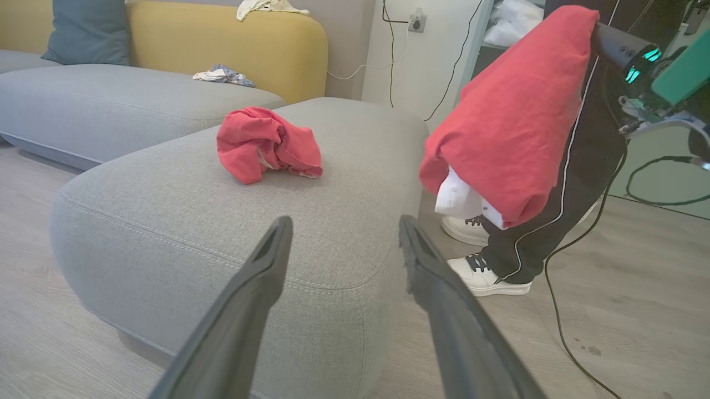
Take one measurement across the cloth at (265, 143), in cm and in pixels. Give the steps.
True span ~ 14.2 cm
Opposite edges: (217, 148), (314, 139)
Span in the image = sqrt((314 - 217)**2 + (148 - 139)**2) = 97 px
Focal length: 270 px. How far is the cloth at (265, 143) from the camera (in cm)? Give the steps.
Distance from the camera = focal length * true span / span in the image = 270 * 14.2 / 97 = 39.5 cm
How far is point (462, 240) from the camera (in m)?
1.008
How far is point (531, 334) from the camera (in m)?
0.685
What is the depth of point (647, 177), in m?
1.581
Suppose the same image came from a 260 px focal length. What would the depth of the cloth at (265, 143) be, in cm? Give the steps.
Distance from the camera = focal length * true span / span in the image = 260 * 14.2 / 97 = 38.1 cm
